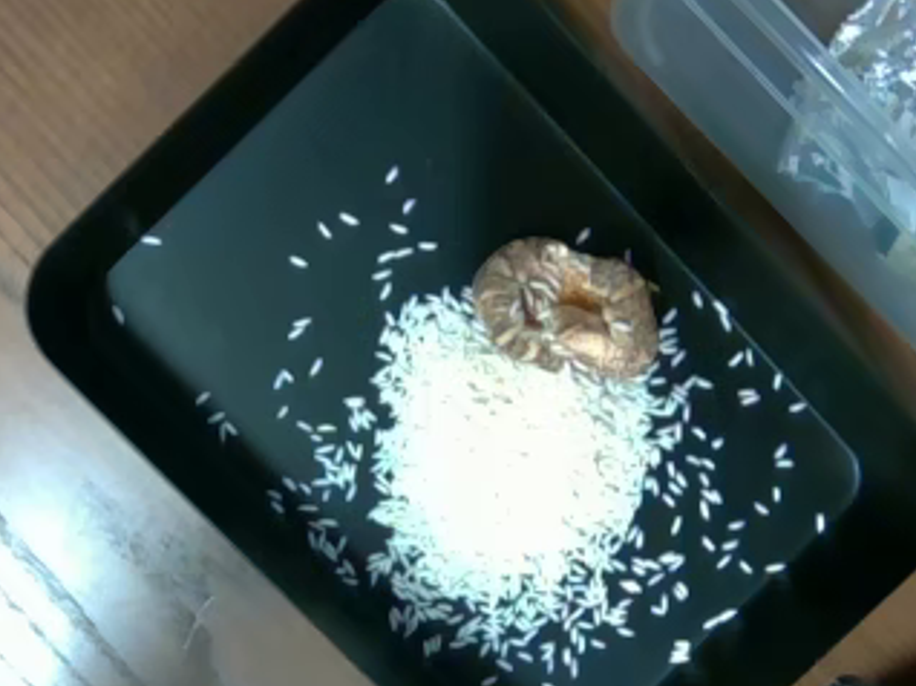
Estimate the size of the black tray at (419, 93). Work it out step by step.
Physical size: about 27.9 cm
Edges: (211, 92), (791, 682)
Size in the image = sqrt((791 - 211)^2 + (682 - 92)^2) = 827 px
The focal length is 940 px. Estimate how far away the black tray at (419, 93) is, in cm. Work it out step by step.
Distance from the camera = focal length * physical size / size in the image = 940 * 27.9 / 827 = 31.7 cm
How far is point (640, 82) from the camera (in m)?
0.327
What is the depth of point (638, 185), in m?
0.323
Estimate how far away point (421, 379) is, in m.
0.330
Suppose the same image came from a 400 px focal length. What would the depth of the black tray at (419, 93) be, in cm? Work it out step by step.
Distance from the camera = focal length * physical size / size in the image = 400 * 27.9 / 827 = 13.5 cm
